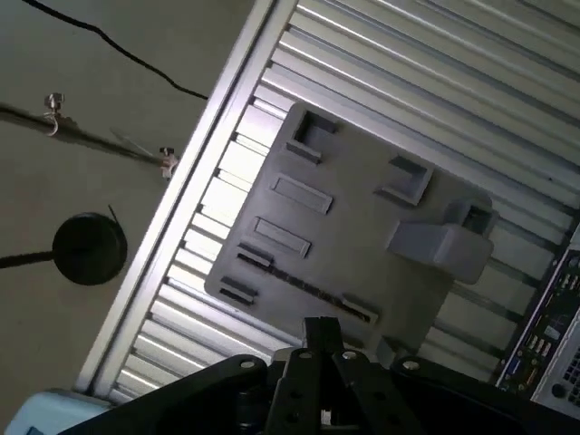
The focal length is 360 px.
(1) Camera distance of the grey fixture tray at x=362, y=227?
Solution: It's roughly 34.6 cm from the lens.
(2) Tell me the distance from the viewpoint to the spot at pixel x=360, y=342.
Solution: About 34.6 cm.
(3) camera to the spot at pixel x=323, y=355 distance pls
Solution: Its depth is about 12.9 cm.
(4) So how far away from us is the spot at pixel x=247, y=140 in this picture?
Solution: Its depth is about 35.8 cm.
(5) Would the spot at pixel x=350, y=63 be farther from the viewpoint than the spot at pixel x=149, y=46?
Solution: no
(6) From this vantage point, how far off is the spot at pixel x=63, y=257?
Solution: 115.1 cm, roughly.
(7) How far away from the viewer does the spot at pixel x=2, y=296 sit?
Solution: It's roughly 119.7 cm from the lens.
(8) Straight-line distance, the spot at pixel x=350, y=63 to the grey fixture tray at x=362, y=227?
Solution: I get 16.1 cm.
